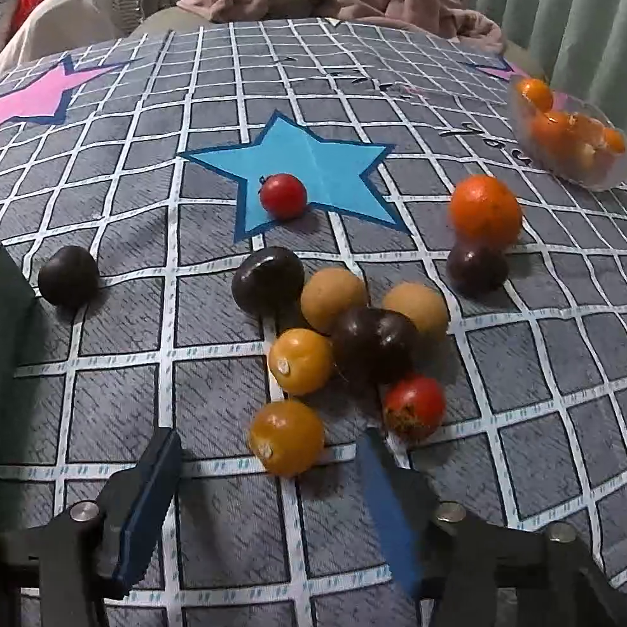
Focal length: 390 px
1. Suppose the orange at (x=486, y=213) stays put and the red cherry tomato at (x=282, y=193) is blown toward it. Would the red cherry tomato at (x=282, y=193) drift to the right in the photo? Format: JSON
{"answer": "yes"}
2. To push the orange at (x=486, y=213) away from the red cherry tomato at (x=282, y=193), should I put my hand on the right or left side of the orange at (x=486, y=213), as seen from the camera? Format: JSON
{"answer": "left"}
